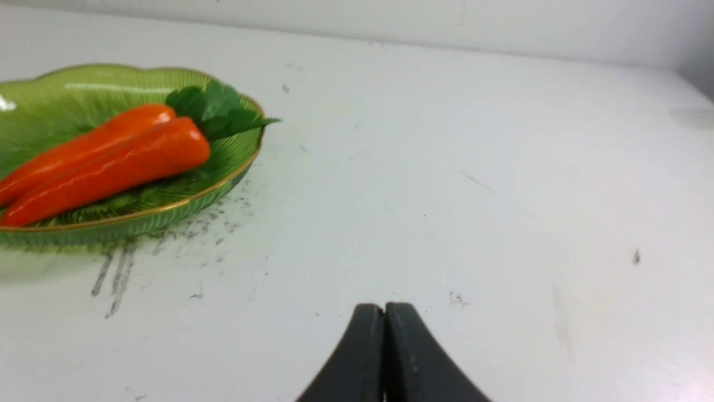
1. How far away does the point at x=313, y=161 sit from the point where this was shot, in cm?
45.8 cm.
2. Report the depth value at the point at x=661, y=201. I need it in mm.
439 mm.
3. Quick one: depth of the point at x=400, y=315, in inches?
4.3 in.
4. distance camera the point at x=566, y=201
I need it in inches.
16.9 in.
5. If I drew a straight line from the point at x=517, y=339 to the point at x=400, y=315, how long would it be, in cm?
22.0 cm.
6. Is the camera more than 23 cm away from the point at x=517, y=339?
Yes.
